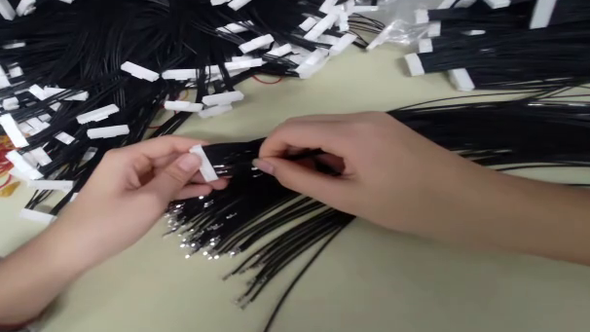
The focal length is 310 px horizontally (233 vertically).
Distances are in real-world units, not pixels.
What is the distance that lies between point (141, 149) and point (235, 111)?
12.6 cm

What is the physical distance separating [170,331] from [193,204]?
87 millimetres

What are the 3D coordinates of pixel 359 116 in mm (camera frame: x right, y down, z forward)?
(31, -34, 170)

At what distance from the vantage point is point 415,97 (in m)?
0.279

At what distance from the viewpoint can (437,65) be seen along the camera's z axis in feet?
0.938

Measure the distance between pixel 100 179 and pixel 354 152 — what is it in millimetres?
134

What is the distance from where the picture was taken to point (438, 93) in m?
0.282

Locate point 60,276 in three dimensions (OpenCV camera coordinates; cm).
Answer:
(-11.5, 7.5, 14.3)

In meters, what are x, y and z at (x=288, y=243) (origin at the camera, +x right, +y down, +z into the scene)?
(-0.006, 0.058, 0.202)

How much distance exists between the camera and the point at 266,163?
0.620ft

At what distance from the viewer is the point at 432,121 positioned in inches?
10.05

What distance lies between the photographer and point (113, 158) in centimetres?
16.0

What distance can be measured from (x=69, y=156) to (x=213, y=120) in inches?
5.14

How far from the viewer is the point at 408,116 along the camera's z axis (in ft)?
0.857

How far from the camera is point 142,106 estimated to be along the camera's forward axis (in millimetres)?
236

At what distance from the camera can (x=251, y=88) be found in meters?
0.297
